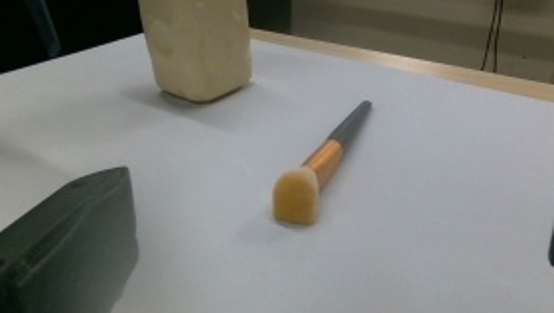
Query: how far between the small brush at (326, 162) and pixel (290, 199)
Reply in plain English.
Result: About 4.6 cm apart.
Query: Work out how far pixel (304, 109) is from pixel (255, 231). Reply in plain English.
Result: ~16.7 cm
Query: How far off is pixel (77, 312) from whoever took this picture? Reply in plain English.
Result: 7.0 cm from the camera.
